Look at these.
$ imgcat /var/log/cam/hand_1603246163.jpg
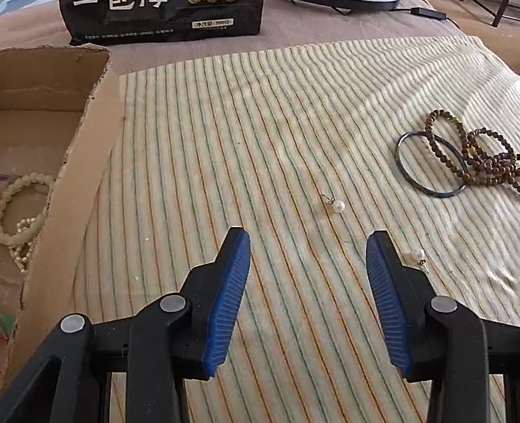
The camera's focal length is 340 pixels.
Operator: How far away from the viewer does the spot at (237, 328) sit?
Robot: 182 mm.
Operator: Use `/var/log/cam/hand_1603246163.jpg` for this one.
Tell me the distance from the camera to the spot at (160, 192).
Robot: 226 mm.
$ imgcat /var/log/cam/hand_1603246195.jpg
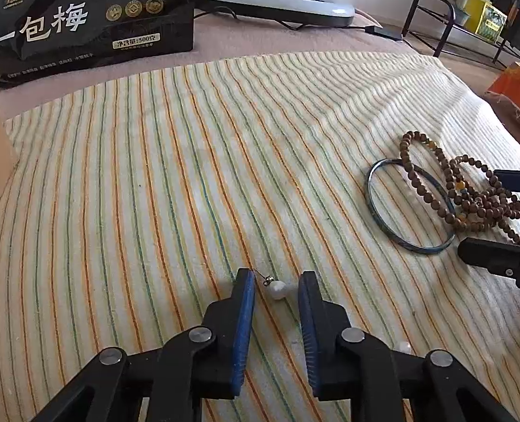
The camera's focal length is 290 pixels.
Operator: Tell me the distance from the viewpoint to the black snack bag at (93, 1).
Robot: 186 mm.
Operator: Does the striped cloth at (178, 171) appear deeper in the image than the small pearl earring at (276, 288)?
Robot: Yes.
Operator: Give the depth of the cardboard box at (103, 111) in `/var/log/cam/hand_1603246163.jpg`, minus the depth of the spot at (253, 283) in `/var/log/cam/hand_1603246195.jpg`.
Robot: 96 mm.
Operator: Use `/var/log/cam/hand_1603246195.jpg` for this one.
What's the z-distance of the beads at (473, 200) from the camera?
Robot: 169 mm.
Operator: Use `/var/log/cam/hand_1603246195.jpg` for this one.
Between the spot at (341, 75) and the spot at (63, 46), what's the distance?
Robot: 271 mm.
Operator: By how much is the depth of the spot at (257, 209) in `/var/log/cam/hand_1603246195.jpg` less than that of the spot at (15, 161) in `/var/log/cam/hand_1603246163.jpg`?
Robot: 77 mm.
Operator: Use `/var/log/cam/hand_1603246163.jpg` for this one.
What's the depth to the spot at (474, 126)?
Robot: 290 mm.
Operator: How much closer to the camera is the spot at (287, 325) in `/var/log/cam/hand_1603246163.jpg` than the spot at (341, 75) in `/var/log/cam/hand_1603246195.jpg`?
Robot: 60 mm.
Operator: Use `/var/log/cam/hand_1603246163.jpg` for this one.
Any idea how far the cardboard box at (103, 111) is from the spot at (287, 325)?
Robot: 176 mm.
